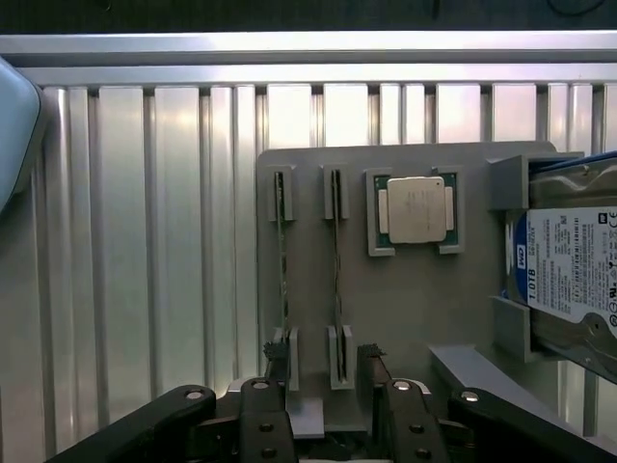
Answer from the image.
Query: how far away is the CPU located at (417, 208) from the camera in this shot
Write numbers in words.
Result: twenty-five centimetres
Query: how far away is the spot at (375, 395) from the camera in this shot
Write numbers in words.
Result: eleven centimetres
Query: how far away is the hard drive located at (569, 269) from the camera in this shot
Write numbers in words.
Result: nineteen centimetres
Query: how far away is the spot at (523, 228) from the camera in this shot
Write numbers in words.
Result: twenty-three centimetres
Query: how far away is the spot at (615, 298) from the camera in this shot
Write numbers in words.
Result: seventeen centimetres
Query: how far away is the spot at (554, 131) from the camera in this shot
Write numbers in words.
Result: twenty-seven centimetres
